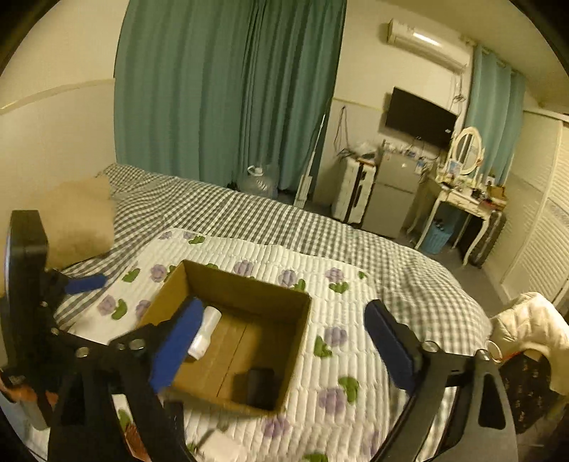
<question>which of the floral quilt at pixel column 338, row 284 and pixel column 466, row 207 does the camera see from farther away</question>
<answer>Pixel column 466, row 207.</answer>
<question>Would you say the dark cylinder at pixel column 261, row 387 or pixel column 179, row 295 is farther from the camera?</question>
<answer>Pixel column 179, row 295.</answer>
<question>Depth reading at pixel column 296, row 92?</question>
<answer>~184.9 cm.</answer>
